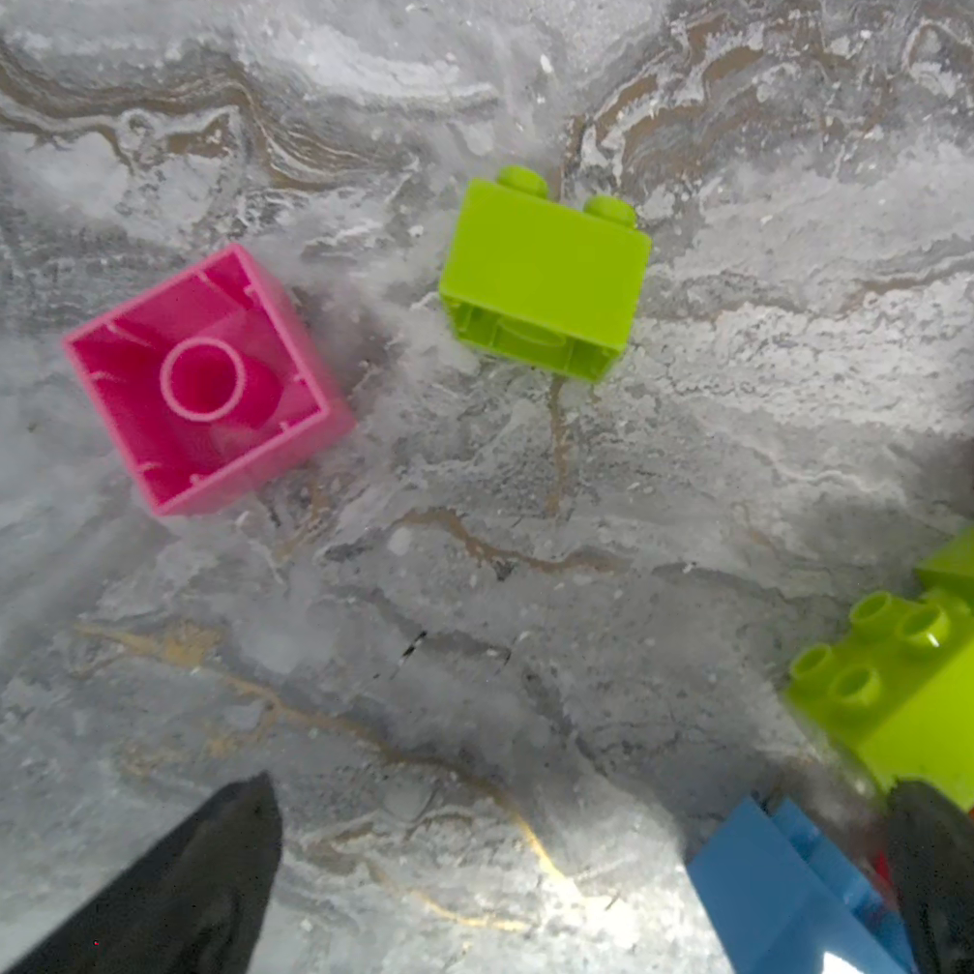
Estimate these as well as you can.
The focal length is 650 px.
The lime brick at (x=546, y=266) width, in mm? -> about 31 millimetres
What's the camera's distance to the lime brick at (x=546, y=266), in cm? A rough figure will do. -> about 11 centimetres
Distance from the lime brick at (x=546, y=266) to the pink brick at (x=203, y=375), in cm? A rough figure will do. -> about 6 centimetres
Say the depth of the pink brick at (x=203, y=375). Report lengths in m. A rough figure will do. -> about 0.11 metres
